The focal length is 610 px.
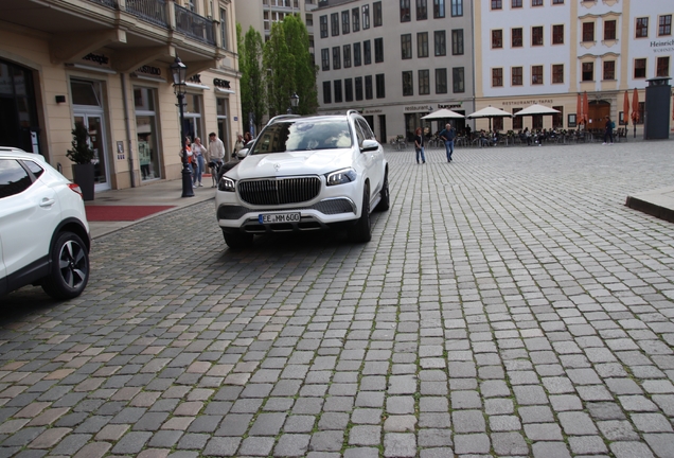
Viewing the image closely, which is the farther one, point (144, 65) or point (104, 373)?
point (144, 65)

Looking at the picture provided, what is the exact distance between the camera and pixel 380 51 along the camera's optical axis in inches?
2591

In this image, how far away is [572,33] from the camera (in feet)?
189

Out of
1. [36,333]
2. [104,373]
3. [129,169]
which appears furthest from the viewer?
[129,169]

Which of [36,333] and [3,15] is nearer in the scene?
[36,333]

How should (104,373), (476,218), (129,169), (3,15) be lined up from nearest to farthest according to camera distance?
(104,373) < (476,218) < (3,15) < (129,169)

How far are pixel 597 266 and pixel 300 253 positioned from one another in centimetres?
376

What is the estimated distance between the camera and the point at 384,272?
695 cm

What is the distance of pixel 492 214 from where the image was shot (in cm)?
1073

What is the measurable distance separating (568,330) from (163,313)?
364cm

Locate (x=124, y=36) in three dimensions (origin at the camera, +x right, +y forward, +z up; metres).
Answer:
(-6.01, 17.20, 5.44)

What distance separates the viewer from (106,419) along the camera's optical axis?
3623 millimetres

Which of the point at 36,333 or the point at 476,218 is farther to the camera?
the point at 476,218

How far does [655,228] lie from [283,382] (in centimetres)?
662

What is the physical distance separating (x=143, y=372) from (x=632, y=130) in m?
60.2

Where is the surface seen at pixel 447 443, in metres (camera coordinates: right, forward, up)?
(0.57, 3.13, -1.11)

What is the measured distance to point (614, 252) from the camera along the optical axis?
281 inches

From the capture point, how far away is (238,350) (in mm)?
4672

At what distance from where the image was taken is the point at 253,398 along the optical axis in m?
3.80

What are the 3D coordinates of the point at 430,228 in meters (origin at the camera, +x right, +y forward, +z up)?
(1.50, 9.73, 0.01)

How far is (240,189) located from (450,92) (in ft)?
188

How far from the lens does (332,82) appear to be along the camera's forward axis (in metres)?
71.5

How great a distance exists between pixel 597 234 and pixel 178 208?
9.74m
